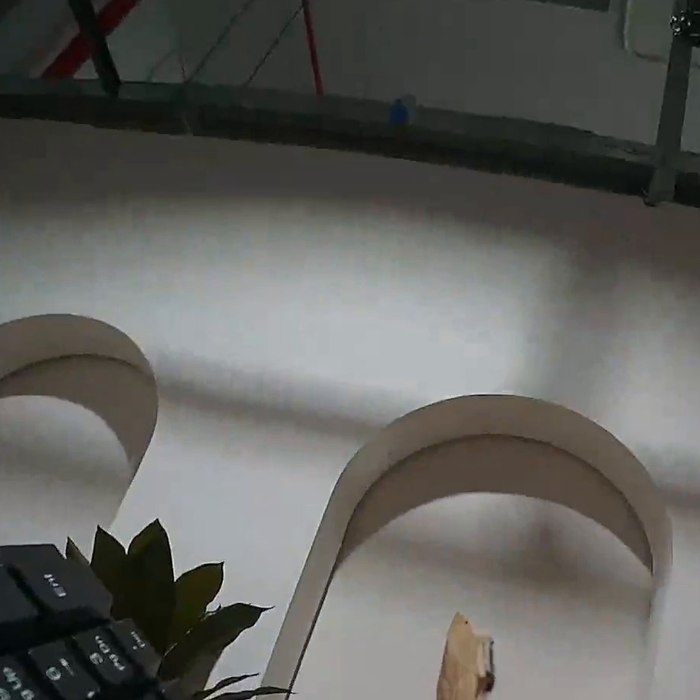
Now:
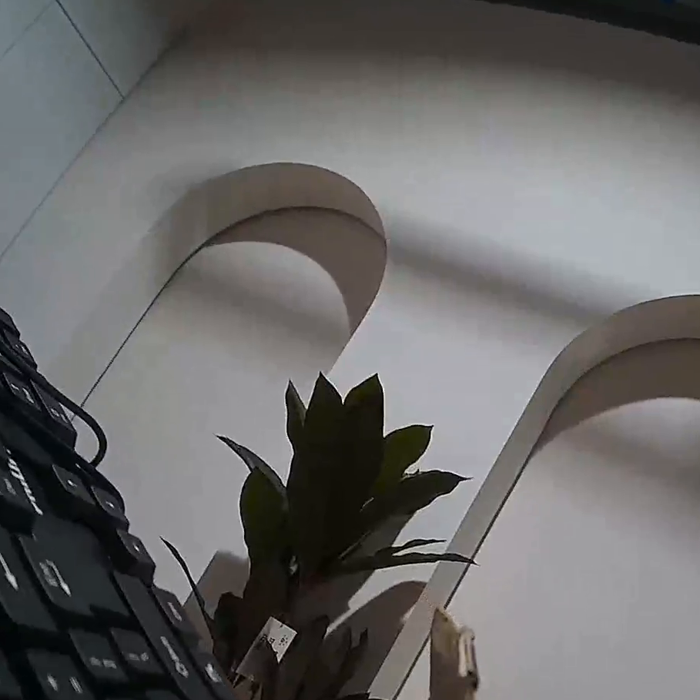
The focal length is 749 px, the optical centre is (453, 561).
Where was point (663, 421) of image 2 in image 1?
[453, 518]
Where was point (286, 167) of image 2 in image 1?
[45, 319]
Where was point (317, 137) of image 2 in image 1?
[74, 286]
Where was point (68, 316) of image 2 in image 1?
out of view
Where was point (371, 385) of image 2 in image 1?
[153, 531]
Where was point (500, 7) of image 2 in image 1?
[242, 144]
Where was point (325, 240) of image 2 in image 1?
[94, 387]
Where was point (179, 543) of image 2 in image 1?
out of view
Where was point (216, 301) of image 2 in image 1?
out of view
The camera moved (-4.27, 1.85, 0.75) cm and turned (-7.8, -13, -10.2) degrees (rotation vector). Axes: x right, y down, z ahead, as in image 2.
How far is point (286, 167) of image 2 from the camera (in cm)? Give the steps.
In image 1: (45, 319)
Lens distortion: too large to triangulate
Depth by eye ≈ 209.9 cm
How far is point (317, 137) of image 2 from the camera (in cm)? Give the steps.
In image 1: (74, 286)
Lens distortion: too large to triangulate
Depth by eye ≈ 209.6 cm
